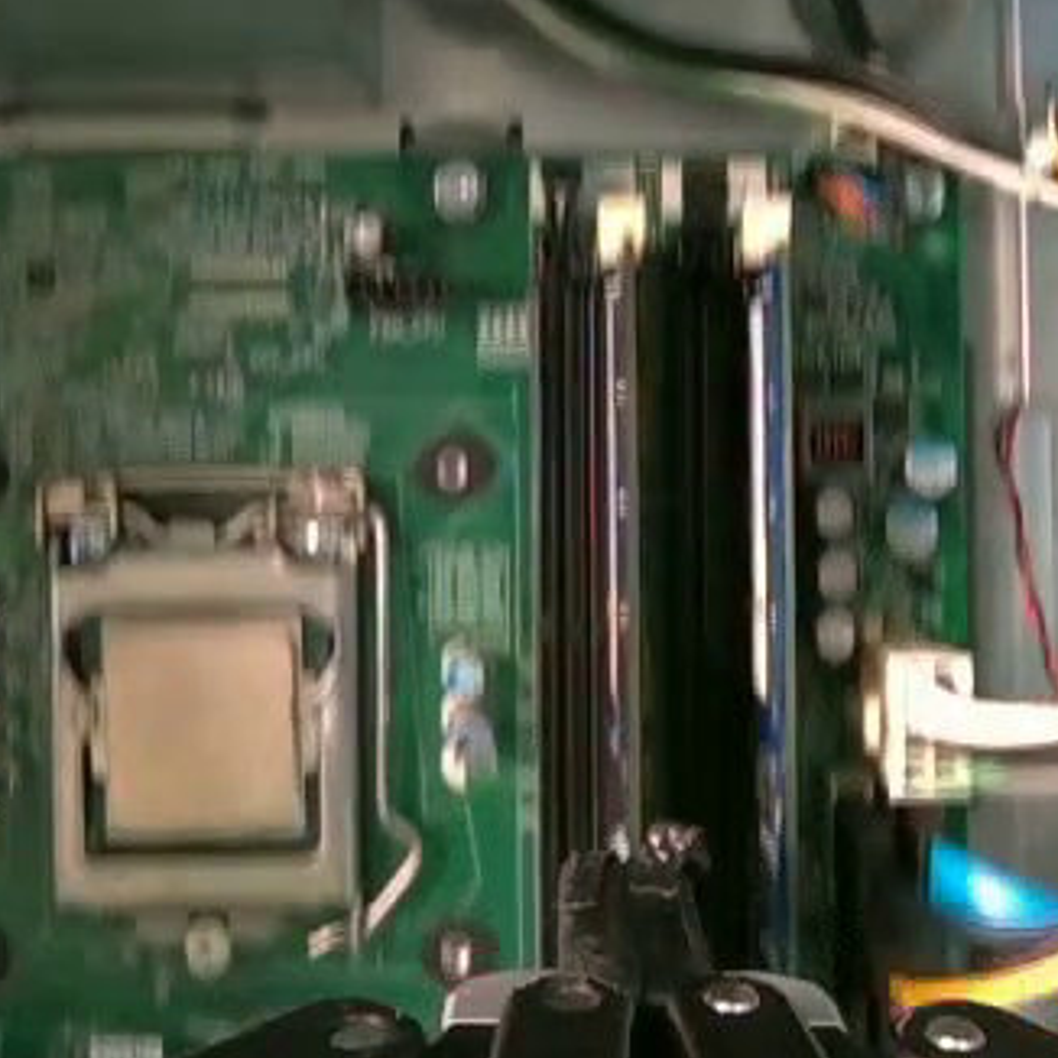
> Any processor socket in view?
yep
